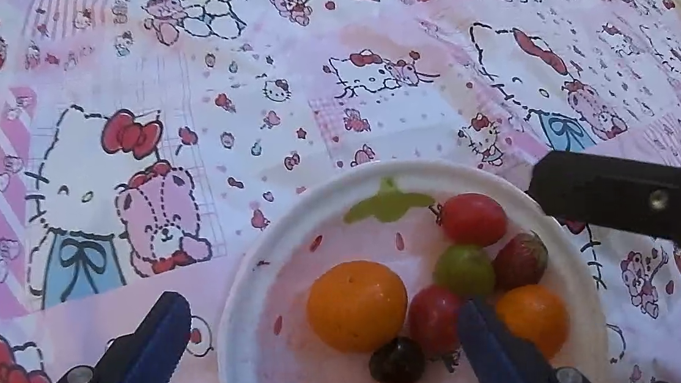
Query: If the arm was aimed at the orange fruit seen at (356, 305) but stopped at the red cherry tomato seen at (475, 219), on which side of its target did it miss, left or right?
[1] right
[2] left
Result: [1]
Query: Using pixel coordinates with the origin at the top-left corner, does the orange fruit seen at (356, 305) have a smaller x value than the red cherry tomato seen at (475, 219)?
[1] yes
[2] no
Result: [1]
